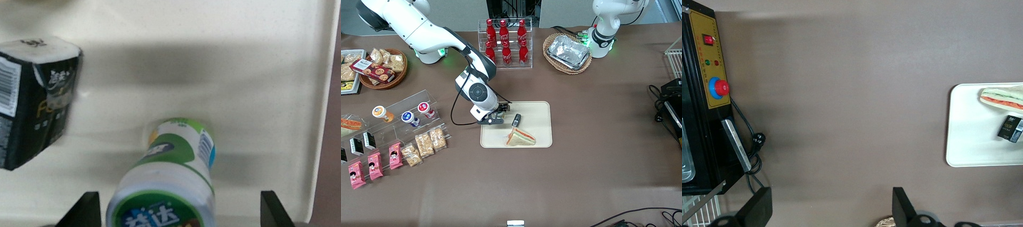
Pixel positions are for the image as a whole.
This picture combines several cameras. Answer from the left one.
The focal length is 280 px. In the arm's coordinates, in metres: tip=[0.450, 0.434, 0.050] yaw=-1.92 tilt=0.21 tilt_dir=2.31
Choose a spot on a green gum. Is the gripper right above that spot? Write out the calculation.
Green gum: at (163, 217)
Where the gripper would land: (182, 194)
Offset right in the picture ≈ -0.005 m
Offset up in the picture ≈ 0.008 m (measured in the arm's xy plane; from this camera angle, the point appears below the landing spot)
Picture right, in the arm's axes = (cos(yaw), sin(yaw)) = (cos(-1.92), sin(-1.92)) = (-0.342, -0.940)
Picture up, in the arm's axes = (-sin(yaw), cos(yaw)) = (0.940, -0.342)
Move = offset right × picture right + offset up × picture up = -0.005 × (-0.342, -0.940) + 0.008 × (0.940, -0.342) = (0.009, 0.002) m
Goal = tip + move = (0.450, 0.434) + (0.009, 0.002) = (0.459, 0.436) m
Length of the move = √(0.009² + 0.002²) = 0.009 m
Lined up (within 0.02 m)? 0.009 < 0.02, so yes
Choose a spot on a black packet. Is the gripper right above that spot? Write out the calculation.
Black packet: at (26, 103)
Where the gripper would land: (182, 194)
Offset right in the picture ≈ -0.087 m
Offset up in the picture ≈ 0.051 m
Picture right, in the arm's axes = (cos(yaw), sin(yaw)) = (cos(-1.92), sin(-1.92)) = (-0.342, -0.940)
Picture up, in the arm's axes = (-sin(yaw), cos(yaw)) = (0.940, -0.342)
Move = offset right × picture right + offset up × picture up = -0.087 × (-0.342, -0.940) + 0.051 × (0.940, -0.342) = (0.078, 0.064) m
Goal = tip + move = (0.450, 0.434) + (0.078, 0.064) = (0.528, 0.498) m
Length of the move = √(0.078² + 0.064²) = 0.101 m
Lined up (within 0.02 m)? 0.101 ≥ 0.02, so no
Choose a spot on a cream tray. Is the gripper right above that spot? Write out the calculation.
Cream tray: at (255, 35)
Where the gripper would land: (182, 194)
Offset right in the picture ≈ 0.042 m
Offset up in the picture ≈ 0.083 m
Picture right, in the arm's axes = (cos(yaw), sin(yaw)) = (cos(-1.92), sin(-1.92)) = (-0.342, -0.940)
Picture up, in the arm's axes = (-sin(yaw), cos(yaw)) = (0.940, -0.342)
Move = offset right × picture right + offset up × picture up = 0.042 × (-0.342, -0.940) + 0.083 × (0.940, -0.342) = (0.064, -0.068) m
Goal = tip + move = (0.450, 0.434) + (0.064, -0.068) = (0.514, 0.366) m
Length of the move = √(0.064² + (-0.068)²) = 0.093 m
Lined up (within 0.02 m)? 0.093 ≥ 0.02, so no
